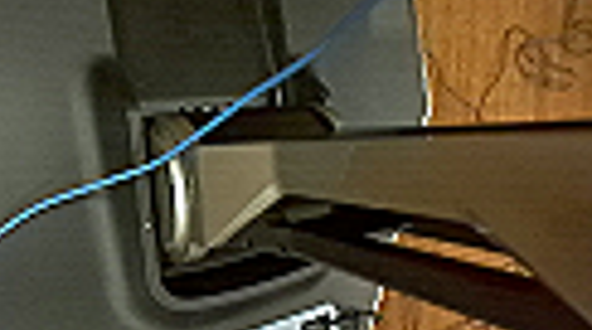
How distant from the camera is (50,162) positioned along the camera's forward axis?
343 millimetres

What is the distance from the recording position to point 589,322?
141mm

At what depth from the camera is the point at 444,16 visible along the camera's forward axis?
109.5 centimetres

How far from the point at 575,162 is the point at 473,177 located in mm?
35

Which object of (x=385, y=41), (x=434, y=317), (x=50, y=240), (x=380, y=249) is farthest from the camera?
(x=434, y=317)

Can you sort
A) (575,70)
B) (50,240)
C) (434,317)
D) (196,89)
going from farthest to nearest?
(575,70), (434,317), (196,89), (50,240)

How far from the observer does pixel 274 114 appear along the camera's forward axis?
399 millimetres

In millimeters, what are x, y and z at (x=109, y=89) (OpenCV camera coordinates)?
(-160, -64, 365)

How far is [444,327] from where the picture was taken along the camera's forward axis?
1.190 meters

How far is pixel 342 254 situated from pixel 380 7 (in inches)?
17.06

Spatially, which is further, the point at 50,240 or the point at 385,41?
the point at 385,41

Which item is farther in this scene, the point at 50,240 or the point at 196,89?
the point at 196,89

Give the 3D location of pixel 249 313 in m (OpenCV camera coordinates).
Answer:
(-0.047, 0.151, 0.438)

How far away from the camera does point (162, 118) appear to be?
0.348 metres

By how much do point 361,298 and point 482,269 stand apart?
372 mm

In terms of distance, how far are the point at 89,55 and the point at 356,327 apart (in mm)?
413

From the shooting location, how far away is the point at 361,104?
0.557m

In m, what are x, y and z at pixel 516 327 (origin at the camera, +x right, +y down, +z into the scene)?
(0.082, 0.061, 0.169)

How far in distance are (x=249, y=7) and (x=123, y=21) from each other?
0.149 metres

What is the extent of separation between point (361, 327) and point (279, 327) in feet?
0.397

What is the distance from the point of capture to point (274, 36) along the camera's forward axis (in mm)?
503

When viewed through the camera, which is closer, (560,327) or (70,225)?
(560,327)

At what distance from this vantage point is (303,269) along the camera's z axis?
18.00 inches
